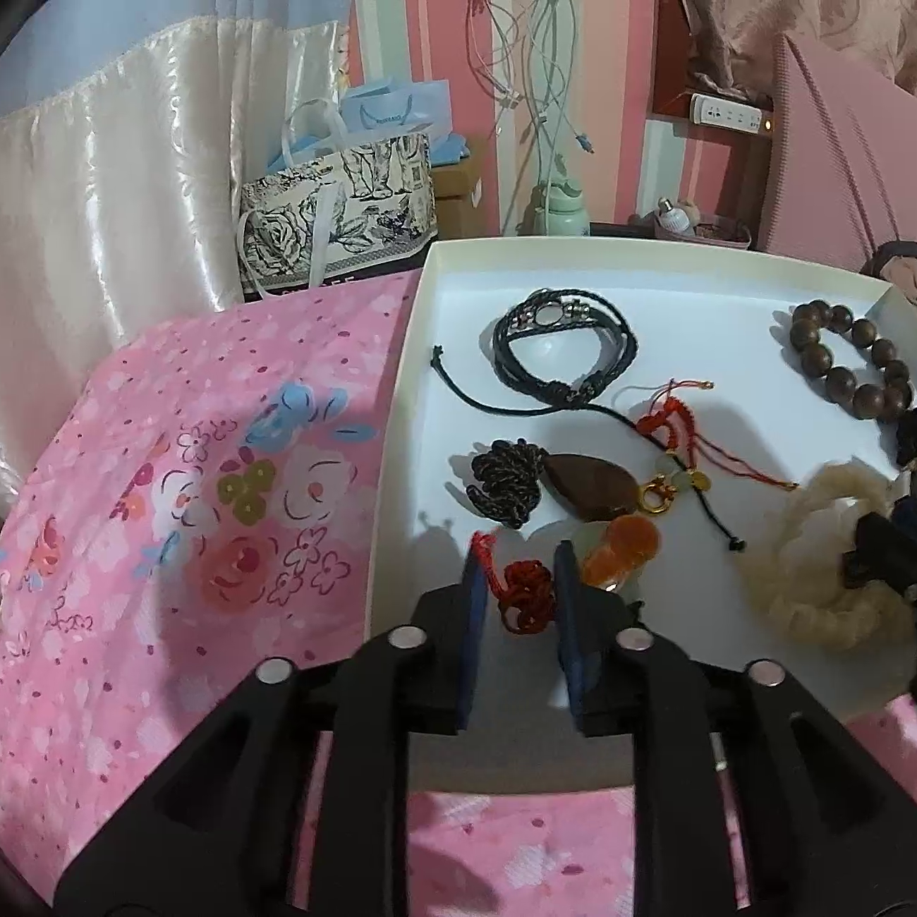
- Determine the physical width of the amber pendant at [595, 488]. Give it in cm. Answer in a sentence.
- The amber pendant at [595, 488] is roughly 3.2 cm across.
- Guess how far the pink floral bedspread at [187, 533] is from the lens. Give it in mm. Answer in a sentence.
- In this image, the depth of the pink floral bedspread at [187, 533] is roughly 126 mm.
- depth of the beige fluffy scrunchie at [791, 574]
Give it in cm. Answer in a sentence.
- The camera is separated from the beige fluffy scrunchie at [791, 574] by 12.4 cm.
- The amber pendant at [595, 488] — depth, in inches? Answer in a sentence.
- The amber pendant at [595, 488] appears at a camera distance of 6.0 in.
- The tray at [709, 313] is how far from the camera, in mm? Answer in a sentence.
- The tray at [709, 313] has a depth from the camera of 227 mm.
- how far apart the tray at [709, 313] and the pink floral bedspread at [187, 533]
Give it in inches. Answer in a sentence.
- The vector from the tray at [709, 313] to the pink floral bedspread at [187, 533] has a length of 10.9 in.
